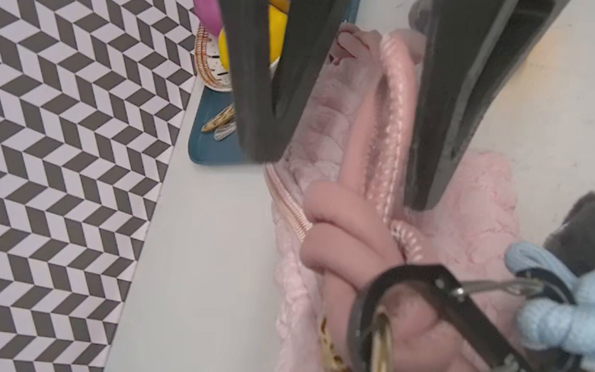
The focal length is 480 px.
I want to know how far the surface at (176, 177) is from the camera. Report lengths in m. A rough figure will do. About 0.57 m from the camera.
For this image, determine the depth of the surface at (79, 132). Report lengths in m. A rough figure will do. Around 0.57 m.
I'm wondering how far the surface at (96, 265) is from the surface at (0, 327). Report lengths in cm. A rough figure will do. I get 11 cm.
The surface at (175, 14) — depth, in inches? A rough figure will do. Approximately 24 in.
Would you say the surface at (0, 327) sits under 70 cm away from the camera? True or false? true
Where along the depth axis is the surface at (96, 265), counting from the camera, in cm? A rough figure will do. It's roughly 60 cm from the lens.
